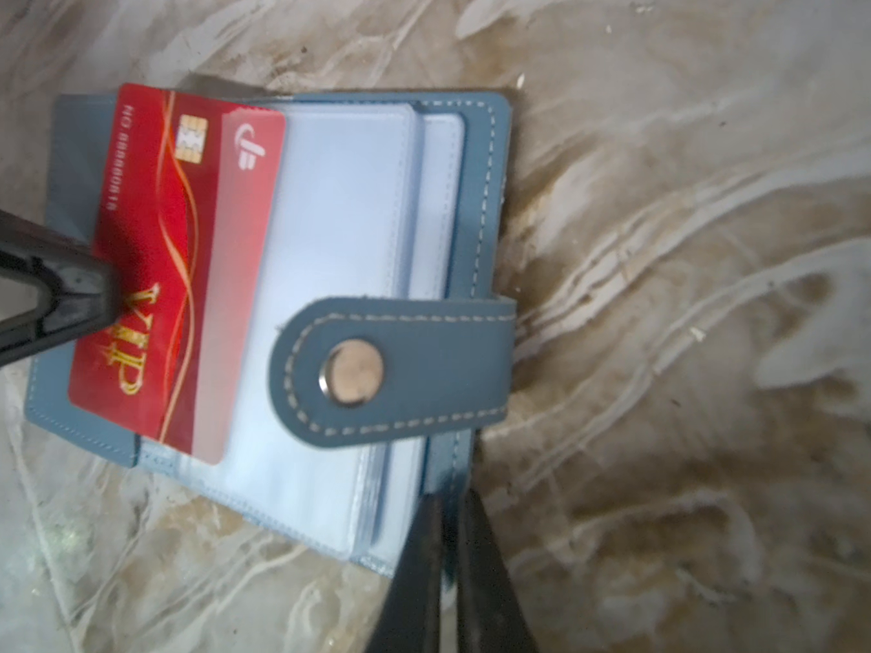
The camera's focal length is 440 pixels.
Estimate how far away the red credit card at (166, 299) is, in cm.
10.9
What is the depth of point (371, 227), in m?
0.098
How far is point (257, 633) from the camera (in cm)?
11.6
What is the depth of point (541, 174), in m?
0.096
